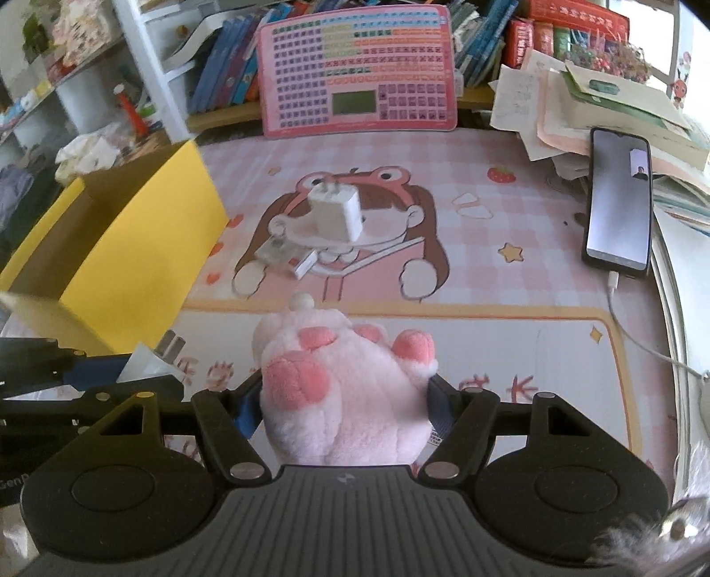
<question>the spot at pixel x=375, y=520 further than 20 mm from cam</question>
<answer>Yes.</answer>
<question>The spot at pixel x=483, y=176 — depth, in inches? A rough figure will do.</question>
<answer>14 in.</answer>
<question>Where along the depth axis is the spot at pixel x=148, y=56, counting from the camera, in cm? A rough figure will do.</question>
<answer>41 cm.</answer>
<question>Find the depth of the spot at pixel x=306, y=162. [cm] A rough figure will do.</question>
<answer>44 cm.</answer>
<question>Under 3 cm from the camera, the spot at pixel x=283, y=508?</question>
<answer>No.</answer>
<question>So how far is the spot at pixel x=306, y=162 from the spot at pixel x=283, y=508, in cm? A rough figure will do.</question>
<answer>46 cm.</answer>
